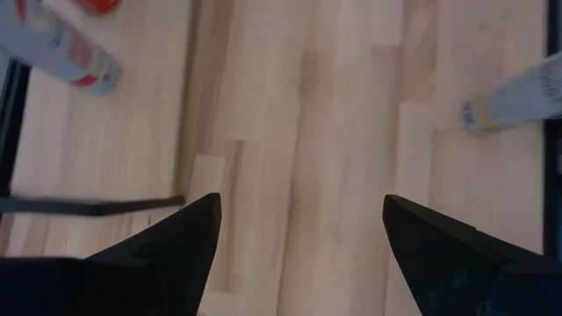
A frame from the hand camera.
To face the canned beverage near (x=41, y=40) head-on, the hand should translate 224 mm left and 70 mm up.
Moving straight along its axis, the tool tip reaches the level of the canned beverage near (x=41, y=40) after 172 mm.
